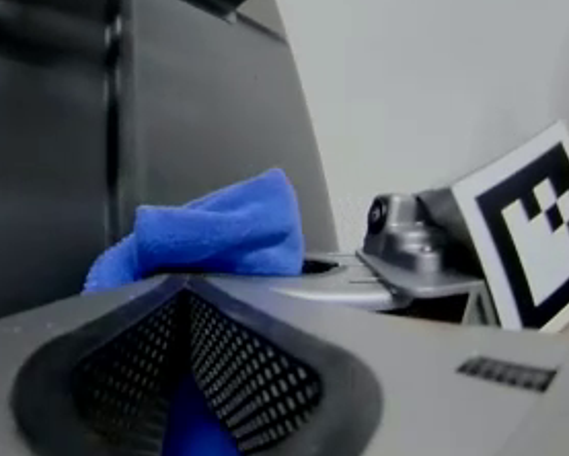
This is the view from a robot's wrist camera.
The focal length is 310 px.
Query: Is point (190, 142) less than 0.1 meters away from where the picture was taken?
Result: No
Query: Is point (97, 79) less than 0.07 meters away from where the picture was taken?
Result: No
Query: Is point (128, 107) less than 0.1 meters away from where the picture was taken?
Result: No
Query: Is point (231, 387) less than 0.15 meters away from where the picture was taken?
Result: Yes
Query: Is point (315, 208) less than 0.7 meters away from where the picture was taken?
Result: Yes
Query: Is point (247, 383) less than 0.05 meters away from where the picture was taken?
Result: No
